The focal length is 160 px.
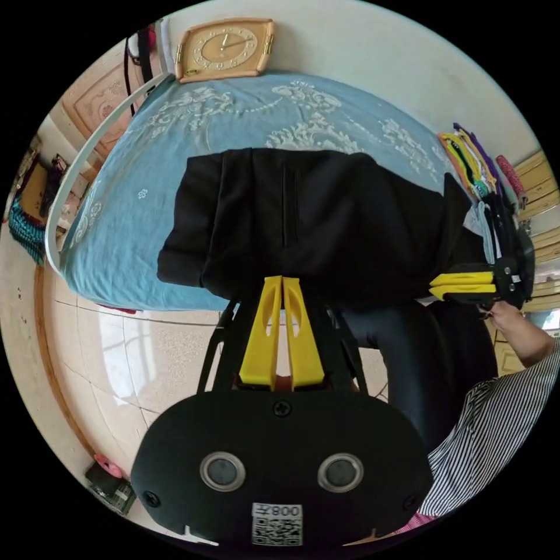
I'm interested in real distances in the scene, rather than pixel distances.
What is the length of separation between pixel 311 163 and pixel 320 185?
0.065 m

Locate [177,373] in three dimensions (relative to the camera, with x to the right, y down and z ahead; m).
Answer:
(-0.851, 0.718, 1.056)

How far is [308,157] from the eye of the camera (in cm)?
31.7

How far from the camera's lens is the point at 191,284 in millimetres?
256

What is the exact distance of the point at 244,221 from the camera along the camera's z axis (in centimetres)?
30.1

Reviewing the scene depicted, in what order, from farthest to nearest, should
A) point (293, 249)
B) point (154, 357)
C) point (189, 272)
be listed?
point (154, 357)
point (293, 249)
point (189, 272)

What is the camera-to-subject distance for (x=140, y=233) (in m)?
0.326

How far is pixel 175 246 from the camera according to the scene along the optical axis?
0.255 metres

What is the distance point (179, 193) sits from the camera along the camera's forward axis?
0.889 feet

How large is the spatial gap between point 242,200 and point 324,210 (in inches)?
6.82

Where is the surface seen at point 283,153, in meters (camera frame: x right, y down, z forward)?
(0.005, -0.308, 0.312)

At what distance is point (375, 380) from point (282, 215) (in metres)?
1.607

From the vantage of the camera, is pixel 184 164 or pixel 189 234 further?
pixel 184 164

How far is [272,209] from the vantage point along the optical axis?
1.044ft

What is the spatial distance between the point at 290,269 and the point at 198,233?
0.188m

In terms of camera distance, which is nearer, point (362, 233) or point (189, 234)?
point (189, 234)

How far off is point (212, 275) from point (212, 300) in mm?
129

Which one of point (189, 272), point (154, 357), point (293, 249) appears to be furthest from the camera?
point (154, 357)

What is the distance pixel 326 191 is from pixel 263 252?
202 mm

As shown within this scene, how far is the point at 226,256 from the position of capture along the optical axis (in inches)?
10.93

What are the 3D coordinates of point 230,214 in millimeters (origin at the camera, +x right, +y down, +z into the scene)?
(-98, -135, 291)

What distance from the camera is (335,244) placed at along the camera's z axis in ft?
1.072

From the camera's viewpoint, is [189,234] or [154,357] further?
[154,357]
